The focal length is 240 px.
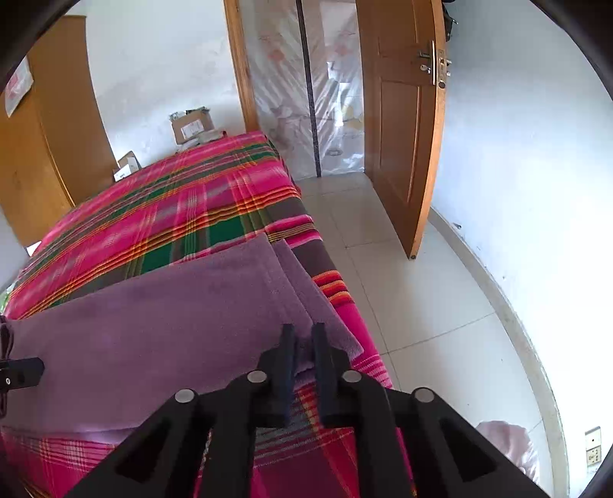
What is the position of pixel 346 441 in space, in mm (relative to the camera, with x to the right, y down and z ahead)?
(20, 83, 89)

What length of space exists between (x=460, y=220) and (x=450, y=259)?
0.702ft

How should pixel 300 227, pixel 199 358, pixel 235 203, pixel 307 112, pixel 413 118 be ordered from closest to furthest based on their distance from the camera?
pixel 199 358 → pixel 300 227 → pixel 235 203 → pixel 413 118 → pixel 307 112

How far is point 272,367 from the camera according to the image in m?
0.086

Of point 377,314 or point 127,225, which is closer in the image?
point 127,225

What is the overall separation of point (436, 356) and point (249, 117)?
153.5 cm

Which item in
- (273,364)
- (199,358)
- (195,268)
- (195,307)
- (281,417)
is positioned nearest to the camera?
(281,417)

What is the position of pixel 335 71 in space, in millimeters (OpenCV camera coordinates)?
(216, -1377, 1204)

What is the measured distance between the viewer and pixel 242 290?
0.500 ft

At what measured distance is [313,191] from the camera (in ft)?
5.373

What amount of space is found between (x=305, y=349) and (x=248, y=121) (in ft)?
4.694

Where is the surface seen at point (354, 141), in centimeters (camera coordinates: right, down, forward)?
(39.4, -99.9, 162.7)

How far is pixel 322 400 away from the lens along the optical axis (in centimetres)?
6.9

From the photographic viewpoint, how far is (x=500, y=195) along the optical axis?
2.229 ft

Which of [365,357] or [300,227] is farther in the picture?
[300,227]

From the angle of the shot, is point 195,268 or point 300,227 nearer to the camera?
point 195,268

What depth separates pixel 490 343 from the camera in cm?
72.4

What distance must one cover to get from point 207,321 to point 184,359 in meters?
0.029

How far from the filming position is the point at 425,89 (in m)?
0.577

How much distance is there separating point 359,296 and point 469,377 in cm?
59.2

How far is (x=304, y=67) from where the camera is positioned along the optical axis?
1162 mm

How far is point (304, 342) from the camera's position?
12.3cm

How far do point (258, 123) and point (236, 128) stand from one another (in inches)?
5.27
